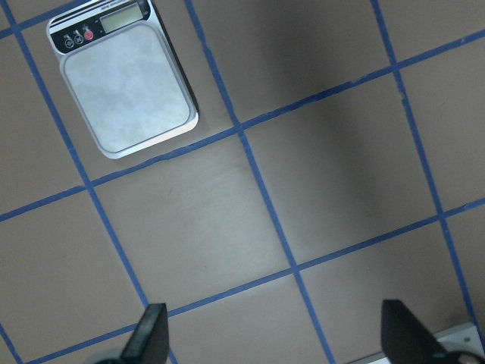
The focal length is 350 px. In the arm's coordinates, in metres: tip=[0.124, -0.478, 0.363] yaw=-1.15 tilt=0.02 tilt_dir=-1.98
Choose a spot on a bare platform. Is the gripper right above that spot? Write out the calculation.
Bare platform: pixel (125, 84)
Where the gripper would land: (250, 189)
Gap right in the picture ≈ -0.163 m
Gap up in the picture ≈ 0.152 m
Picture right, in the arm's axes = (cos(yaw), sin(yaw)) = (cos(-1.15), sin(-1.15)) = (0.408, -0.913)
Picture up, in the arm's axes = (-sin(yaw), cos(yaw)) = (0.913, 0.408)
Move = gap right · picture right + gap up · picture up = -0.163 · (0.408, -0.913) + 0.152 · (0.913, 0.408) = (0.072, 0.211) m
Target = tip + move = (0.124, -0.478) + (0.072, 0.211) = (0.196, -0.267) m
Length of the move = √(0.072² + 0.211²) = 0.223 m
Lined up (within 0.02 m)? 0.223 ≥ 0.02, so no
